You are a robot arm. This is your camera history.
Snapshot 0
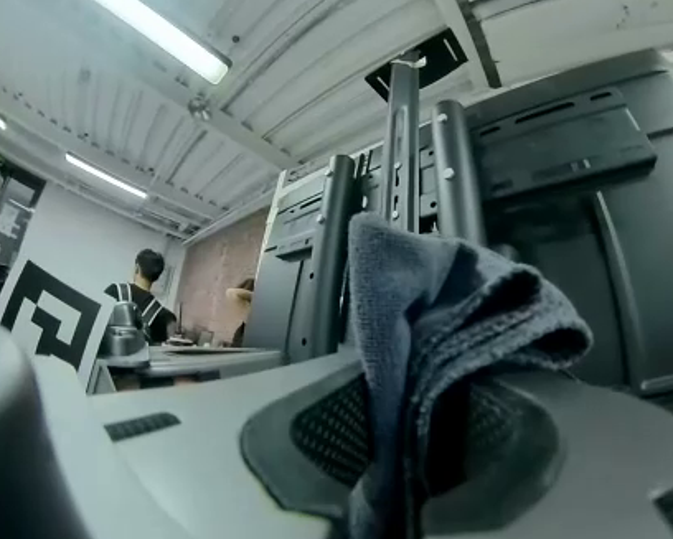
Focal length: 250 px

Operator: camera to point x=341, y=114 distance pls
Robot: 1.94 m
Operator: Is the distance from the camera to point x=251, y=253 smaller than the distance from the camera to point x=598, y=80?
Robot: nope
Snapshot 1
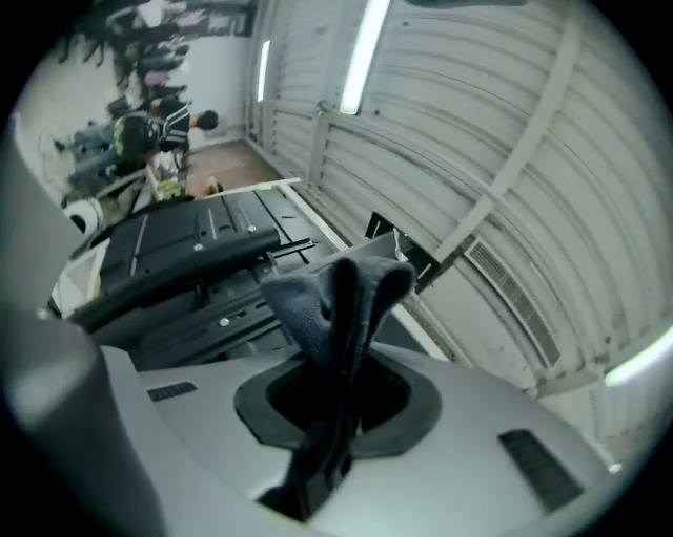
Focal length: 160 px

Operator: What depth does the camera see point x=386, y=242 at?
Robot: 0.37 m
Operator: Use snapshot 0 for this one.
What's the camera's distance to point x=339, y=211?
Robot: 0.39 m
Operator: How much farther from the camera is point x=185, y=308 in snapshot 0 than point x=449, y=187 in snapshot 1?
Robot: 3.41 m
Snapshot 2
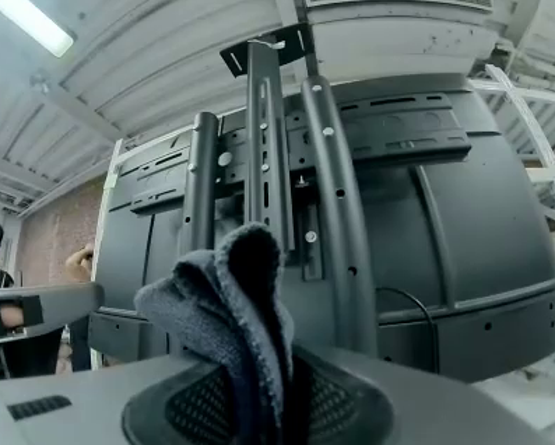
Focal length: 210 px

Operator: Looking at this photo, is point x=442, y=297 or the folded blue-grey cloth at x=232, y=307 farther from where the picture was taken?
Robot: point x=442, y=297
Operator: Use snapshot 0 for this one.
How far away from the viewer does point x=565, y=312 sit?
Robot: 0.06 m
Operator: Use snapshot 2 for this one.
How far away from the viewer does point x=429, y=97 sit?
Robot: 0.30 m
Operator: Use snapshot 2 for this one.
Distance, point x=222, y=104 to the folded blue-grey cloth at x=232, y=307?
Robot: 2.28 m
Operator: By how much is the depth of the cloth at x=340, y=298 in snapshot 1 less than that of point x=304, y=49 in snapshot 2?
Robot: 0.46 m
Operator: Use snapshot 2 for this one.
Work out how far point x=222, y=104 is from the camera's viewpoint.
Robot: 1.93 m
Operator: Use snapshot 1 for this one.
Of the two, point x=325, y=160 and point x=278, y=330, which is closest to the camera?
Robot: point x=278, y=330
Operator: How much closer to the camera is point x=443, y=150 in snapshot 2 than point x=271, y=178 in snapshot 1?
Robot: 2.18 m
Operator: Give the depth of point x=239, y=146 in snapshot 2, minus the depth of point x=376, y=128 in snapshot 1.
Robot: -0.97 m
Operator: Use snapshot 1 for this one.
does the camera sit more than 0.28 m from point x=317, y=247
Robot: yep
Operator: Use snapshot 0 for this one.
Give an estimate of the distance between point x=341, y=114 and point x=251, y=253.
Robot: 1.88 m
